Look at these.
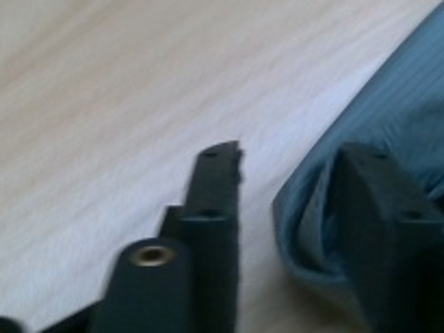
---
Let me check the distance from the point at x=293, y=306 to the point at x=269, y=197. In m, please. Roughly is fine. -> ~0.03 m
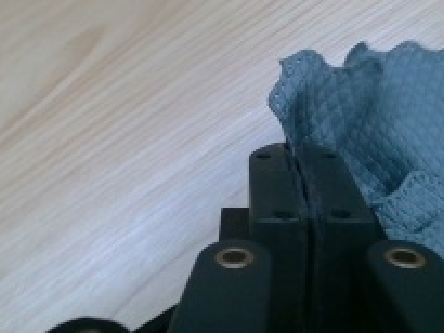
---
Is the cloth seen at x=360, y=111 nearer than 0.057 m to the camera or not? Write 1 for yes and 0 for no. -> 0
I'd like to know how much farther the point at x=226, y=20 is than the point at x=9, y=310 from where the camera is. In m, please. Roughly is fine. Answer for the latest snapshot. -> ~0.03 m
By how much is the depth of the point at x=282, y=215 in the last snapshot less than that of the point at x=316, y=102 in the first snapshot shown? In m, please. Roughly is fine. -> 0.07 m
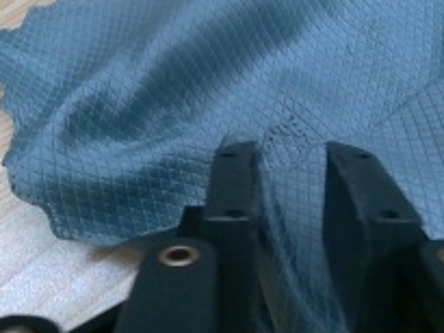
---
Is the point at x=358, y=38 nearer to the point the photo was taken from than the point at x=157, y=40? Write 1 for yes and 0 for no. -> 0
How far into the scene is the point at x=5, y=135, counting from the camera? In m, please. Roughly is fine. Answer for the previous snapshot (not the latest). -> ~0.18 m
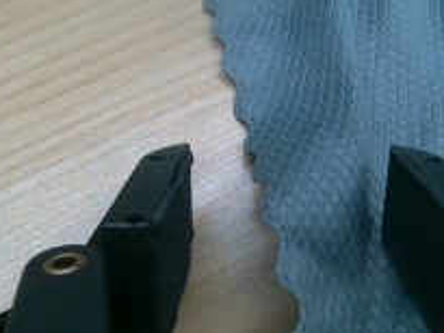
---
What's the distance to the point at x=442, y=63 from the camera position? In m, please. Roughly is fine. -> ~0.12 m
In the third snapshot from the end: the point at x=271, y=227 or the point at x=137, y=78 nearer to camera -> The point at x=271, y=227
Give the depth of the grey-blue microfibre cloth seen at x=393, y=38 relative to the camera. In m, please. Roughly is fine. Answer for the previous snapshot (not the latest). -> ~0.15 m
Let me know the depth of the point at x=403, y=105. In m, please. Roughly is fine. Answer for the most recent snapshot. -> ~0.11 m
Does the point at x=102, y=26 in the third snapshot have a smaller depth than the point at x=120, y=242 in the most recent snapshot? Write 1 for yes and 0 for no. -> 0
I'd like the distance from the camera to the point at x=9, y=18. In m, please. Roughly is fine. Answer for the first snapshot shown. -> ~0.18 m
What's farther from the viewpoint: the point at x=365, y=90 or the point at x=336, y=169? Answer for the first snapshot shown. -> The point at x=365, y=90
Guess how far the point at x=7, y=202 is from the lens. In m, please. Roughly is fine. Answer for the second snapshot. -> ~0.16 m
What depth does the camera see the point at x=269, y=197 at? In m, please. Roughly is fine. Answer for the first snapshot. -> ~0.14 m
